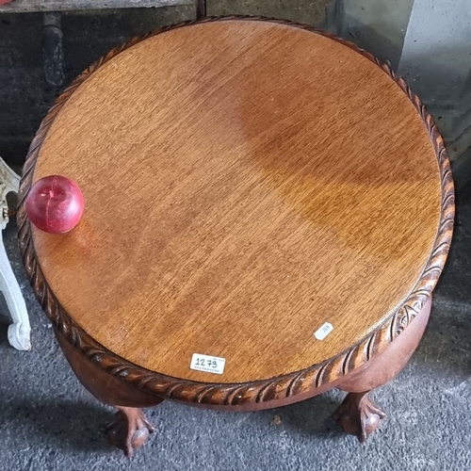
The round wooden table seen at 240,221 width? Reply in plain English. The round wooden table seen at 240,221: about 0.61 m.
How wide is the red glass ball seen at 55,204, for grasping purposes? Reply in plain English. It's about 0.08 m across.
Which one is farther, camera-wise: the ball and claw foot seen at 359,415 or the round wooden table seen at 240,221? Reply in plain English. the ball and claw foot
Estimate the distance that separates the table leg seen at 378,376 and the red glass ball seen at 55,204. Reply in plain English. roughly 0.55 m
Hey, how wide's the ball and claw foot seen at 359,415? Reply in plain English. Maybe 0.07 m.
